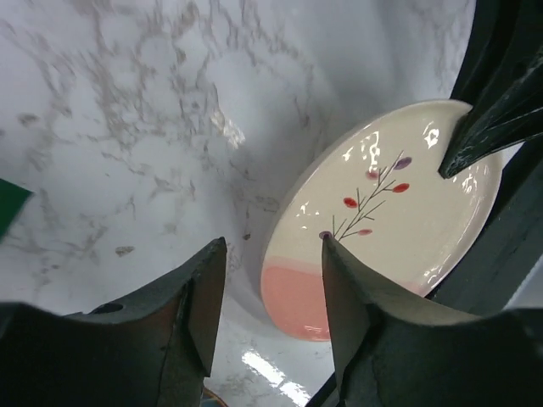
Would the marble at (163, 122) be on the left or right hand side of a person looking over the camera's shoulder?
Left.
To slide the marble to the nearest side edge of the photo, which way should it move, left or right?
Left.
